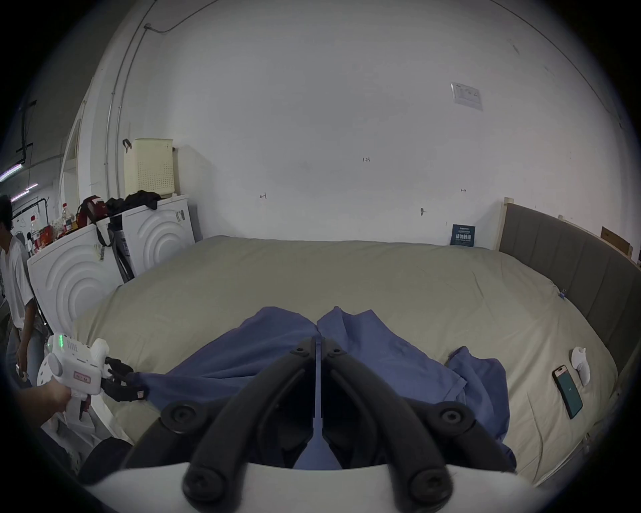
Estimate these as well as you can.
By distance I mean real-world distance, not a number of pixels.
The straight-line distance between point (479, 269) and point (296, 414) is 92 centimetres.
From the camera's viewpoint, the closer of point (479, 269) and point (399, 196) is point (479, 269).
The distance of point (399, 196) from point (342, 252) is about 48 centimetres.
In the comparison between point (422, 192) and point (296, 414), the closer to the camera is point (296, 414).
